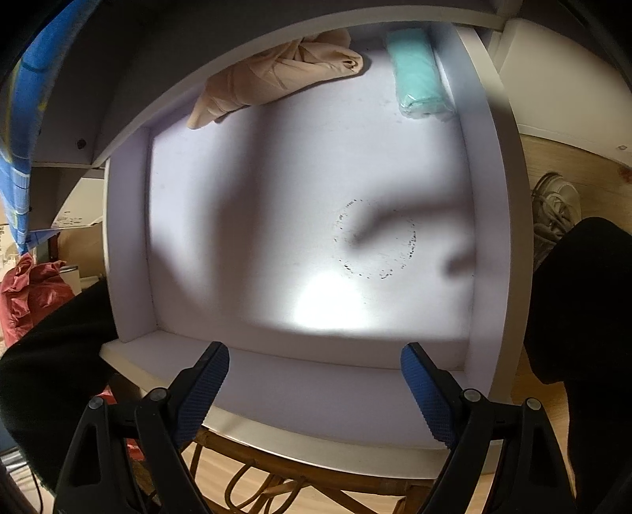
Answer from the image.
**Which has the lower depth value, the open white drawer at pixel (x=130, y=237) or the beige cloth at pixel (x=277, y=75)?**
beige cloth

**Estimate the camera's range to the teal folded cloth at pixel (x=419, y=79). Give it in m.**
0.135

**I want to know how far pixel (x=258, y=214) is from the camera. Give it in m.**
0.216

